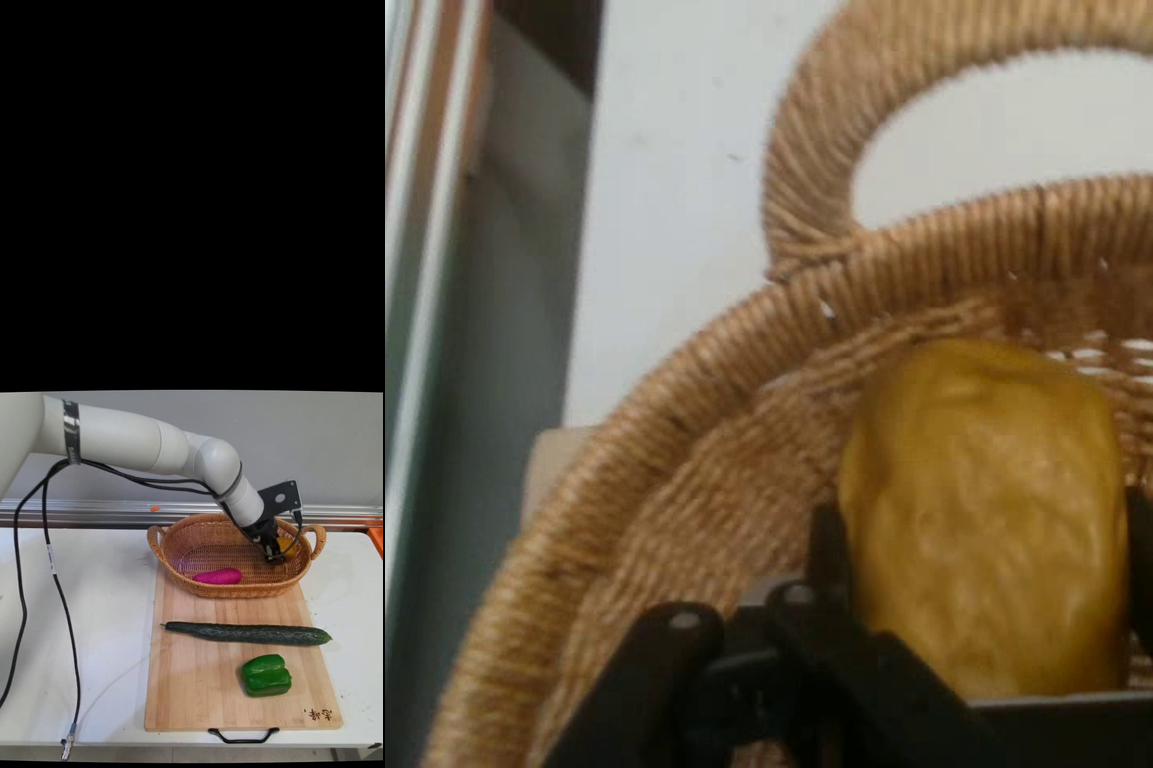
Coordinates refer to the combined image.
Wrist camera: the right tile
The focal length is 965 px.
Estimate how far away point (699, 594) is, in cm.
23.2
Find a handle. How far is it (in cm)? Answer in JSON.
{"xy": [1009, 97], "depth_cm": 29.3}
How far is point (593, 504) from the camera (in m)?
0.203
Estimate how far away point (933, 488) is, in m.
0.161
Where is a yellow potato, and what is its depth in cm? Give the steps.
Position in the image: (985, 512)
Edges: (844, 525), (1127, 509)
Span in pixels = sqrt((1127 - 844)^2 + (525 - 509)^2) = 283 px
Physical span ≈ 4.8 cm
Depth = focal length * physical span / span in pixels = 965 * 4.8 / 283 = 16.4 cm
